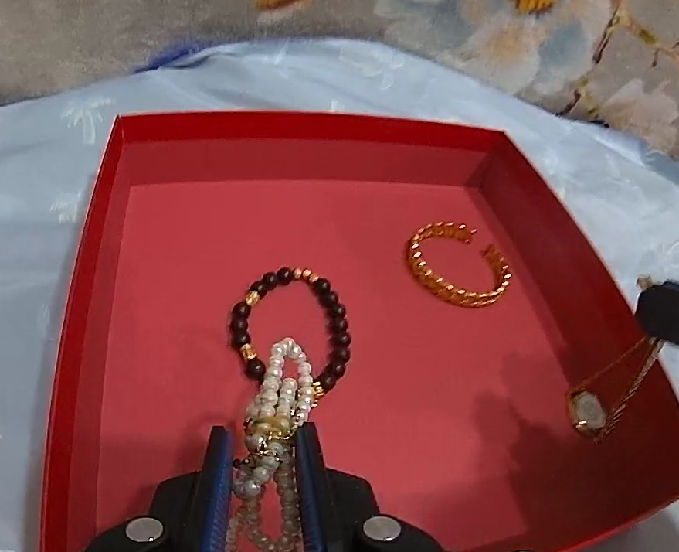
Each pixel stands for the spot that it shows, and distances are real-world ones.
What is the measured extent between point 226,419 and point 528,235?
8.07 inches

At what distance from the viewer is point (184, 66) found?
33.5 cm

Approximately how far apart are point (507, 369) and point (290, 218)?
14.1 centimetres

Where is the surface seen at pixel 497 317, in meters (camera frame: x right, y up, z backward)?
(0.085, -0.020, -0.243)

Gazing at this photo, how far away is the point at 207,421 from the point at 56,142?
9.03 inches

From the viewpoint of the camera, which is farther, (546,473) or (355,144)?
(355,144)

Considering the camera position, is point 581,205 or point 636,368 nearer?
point 636,368

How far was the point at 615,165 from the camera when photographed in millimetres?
377

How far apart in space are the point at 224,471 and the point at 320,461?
21mm

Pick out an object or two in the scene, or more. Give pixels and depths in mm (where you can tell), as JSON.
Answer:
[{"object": "gold watch", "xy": [592, 412], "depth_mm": 205}, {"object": "dark bead bracelet", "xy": [290, 327]}, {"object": "red tray", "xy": [200, 138], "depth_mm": 252}, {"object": "gold cuff bracelet", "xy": [460, 265]}]

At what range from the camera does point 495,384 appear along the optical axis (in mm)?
214

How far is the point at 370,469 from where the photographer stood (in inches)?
6.81

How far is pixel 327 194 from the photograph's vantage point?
0.28 meters

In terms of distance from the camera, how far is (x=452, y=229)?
27.5 cm

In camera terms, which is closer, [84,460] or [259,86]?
[84,460]

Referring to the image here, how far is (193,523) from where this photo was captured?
0.08 metres

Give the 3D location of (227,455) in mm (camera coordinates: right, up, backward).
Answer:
(-26, -42, -104)

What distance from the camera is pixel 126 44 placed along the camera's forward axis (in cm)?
31.5
